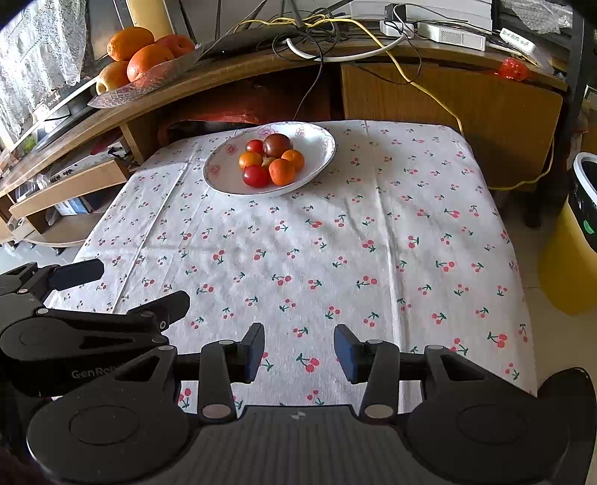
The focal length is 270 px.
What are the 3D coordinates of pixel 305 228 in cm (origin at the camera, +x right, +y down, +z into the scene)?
(0.6, -3.7, 30.0)

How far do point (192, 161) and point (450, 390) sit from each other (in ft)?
1.616

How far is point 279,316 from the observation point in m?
0.243

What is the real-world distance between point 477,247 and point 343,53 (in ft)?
1.072

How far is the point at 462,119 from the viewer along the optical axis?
366 mm

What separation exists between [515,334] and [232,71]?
0.483 meters

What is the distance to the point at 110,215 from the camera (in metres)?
0.383

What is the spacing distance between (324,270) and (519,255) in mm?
558

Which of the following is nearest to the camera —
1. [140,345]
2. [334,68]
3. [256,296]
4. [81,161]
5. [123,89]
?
[140,345]

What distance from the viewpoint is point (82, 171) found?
0.437 meters

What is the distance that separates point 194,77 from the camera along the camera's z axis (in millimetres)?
345

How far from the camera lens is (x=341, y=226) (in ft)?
0.964

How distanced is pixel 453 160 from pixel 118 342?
0.414 meters

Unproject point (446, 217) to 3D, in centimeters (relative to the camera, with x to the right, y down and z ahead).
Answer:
(16.1, -5.0, 27.2)

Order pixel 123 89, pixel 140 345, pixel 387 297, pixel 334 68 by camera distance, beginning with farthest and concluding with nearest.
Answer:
pixel 334 68, pixel 123 89, pixel 387 297, pixel 140 345

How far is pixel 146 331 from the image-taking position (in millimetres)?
124

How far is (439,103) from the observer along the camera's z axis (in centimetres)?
34.2

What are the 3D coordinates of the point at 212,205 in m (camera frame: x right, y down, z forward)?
(-0.119, -0.079, 0.357)

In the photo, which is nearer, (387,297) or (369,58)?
(387,297)

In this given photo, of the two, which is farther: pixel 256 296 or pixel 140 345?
pixel 256 296

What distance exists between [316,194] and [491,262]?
216 millimetres

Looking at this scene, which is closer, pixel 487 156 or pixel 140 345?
pixel 140 345

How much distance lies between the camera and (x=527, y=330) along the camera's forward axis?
0.575 ft
